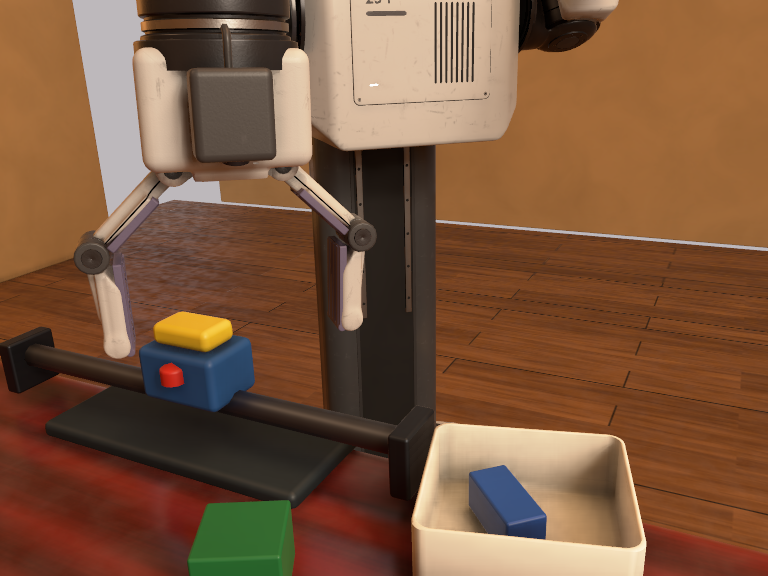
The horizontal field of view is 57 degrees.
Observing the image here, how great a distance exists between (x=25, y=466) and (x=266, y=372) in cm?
188.7

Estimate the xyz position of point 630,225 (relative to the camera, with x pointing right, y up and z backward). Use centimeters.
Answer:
(135.4, 34.3, -387.6)

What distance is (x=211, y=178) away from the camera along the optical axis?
0.996 feet

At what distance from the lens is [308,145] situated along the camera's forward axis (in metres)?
0.309

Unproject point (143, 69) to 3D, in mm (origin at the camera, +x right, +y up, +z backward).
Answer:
(-95, 86, -279)

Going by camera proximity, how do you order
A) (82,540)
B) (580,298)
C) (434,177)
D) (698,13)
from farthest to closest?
1. (698,13)
2. (580,298)
3. (434,177)
4. (82,540)

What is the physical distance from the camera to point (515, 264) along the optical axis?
3495mm

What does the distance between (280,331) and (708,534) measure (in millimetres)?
1698

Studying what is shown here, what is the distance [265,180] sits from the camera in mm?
4888

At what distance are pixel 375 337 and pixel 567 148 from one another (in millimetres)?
2934

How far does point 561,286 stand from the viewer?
3.169 m

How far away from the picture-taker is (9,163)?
3452 millimetres

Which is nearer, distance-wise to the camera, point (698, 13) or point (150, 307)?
point (150, 307)

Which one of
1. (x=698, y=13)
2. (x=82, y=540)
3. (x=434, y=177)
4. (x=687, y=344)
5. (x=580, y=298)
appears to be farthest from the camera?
(x=698, y=13)

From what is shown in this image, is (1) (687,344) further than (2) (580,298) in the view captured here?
No

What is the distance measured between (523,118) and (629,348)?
1.848 meters

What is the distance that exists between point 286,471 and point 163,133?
31.1 cm

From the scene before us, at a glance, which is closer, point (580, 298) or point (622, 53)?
point (580, 298)

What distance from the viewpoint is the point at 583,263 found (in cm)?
347.3

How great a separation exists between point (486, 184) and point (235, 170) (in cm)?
396.8

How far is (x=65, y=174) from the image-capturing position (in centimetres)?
374.6

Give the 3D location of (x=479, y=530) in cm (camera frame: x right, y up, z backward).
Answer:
(6.4, -16.1, -46.9)

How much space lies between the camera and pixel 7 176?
345.1 centimetres
